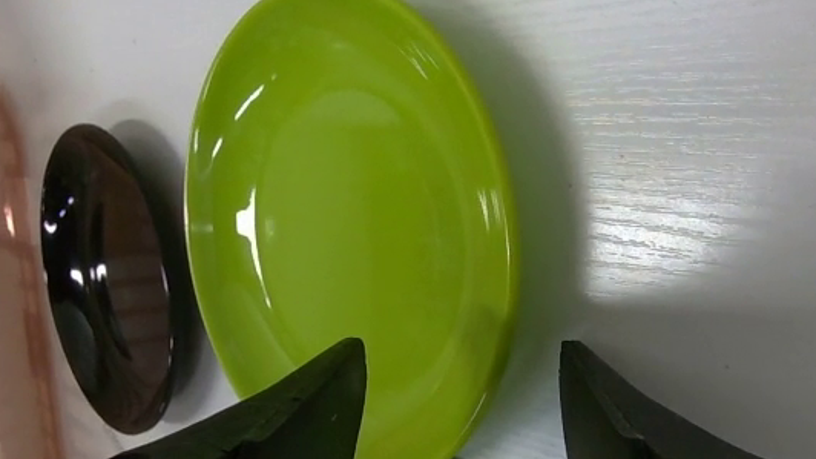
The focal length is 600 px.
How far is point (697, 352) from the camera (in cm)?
12.9
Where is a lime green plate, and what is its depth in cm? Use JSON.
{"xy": [350, 211], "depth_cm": 18.7}
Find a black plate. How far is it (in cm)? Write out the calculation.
Position in the image: (114, 275)
Edge pixels: (91, 126), (140, 432)
Size in the image = √((140 - 91)² + (432 - 126)²) = 310 px
Physical size ≈ 14.2 cm
Distance = focal length × physical size / size in the image = 600 × 14.2 / 310 = 27.5 cm
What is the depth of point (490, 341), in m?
0.148
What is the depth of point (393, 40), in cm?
15.6
